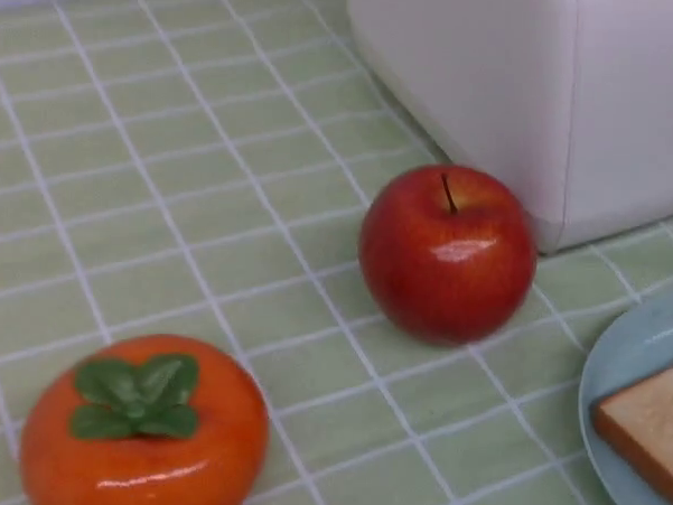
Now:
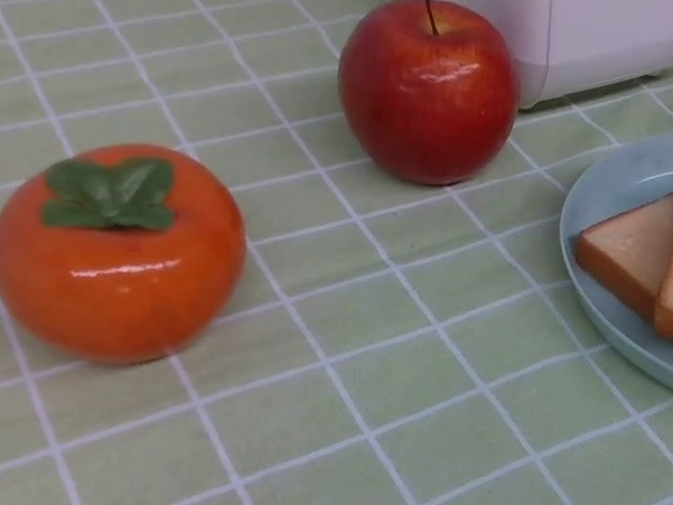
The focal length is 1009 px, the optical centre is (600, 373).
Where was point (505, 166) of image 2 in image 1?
[526, 314]
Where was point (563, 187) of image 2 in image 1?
[583, 347]
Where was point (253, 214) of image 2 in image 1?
[276, 382]
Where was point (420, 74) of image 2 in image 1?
[437, 255]
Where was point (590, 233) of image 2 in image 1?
[608, 403]
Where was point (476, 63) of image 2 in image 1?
[492, 239]
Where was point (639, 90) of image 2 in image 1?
[658, 228]
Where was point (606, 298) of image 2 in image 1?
[624, 472]
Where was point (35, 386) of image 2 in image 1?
out of view
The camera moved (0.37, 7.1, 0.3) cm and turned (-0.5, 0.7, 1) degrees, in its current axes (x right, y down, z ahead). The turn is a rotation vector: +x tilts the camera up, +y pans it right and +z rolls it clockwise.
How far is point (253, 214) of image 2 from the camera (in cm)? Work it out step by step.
In image 1: (276, 382)
Lens distortion: small
Without the rotation = (276, 382) rotated by (0.5, -0.7, -1) degrees = (262, 379)
Disparity in y = 379 - 214 = 165 px
Pixels from centre = 379 - 373 = 6 px
Depth = (focal length · move down - pixels from centre · move ahead) / disparity = (1009 · 7.1 - 6 · 0.3) / 165 = (7163.9 - 1.8) / 165 = 7162.1 / 165 = 43.4 cm
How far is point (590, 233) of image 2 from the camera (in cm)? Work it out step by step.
In image 1: (608, 403)
Lens distortion: small
Without the rotation = (608, 403) rotated by (0.5, -0.7, -1) degrees = (596, 394)
Disparity in y = 394 - 233 = 161 px
Pixels from centre = 394 - 373 = 21 px
Depth = (focal length · move down - pixels from centre · move ahead) / disparity = (1009 · 7.1 - 21 · 0.3) / 161 = (7163.9 - 6.3) / 161 = 7157.6 / 161 = 44.5 cm
